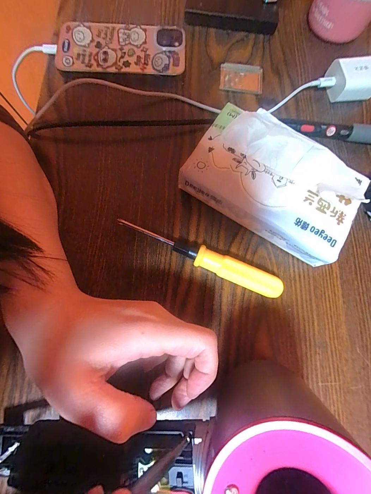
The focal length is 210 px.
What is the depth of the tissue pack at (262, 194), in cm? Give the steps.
Opposite edges: (201, 138), (351, 227)
Actual size parallel to the image plane ≈ 16.4 cm
Size in the image = √((351 − 201)² + (227 − 138)²) = 174 px
Depth = focal length × actual size ÷ size in the image = 210 × 16.4 ÷ 174 = 19.8 cm
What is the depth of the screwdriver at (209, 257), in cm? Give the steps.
Opposite edges: (117, 220), (282, 291)
Actual size parallel to the image plane ≈ 16.5 cm
Size in the image = √((282 − 117)² + (291 − 220)²) = 180 px
Depth = focal length × actual size ÷ size in the image = 210 × 16.5 ÷ 180 = 19.2 cm
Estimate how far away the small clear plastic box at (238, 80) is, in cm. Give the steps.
Opposite edges: (219, 75), (262, 81)
Actual size parallel to the image plane ≈ 4.9 cm
Size in the image = √((262 − 219)² + (81 − 75)²) = 43 px
Depth = focal length × actual size ÷ size in the image = 210 × 4.9 ÷ 43 = 23.9 cm
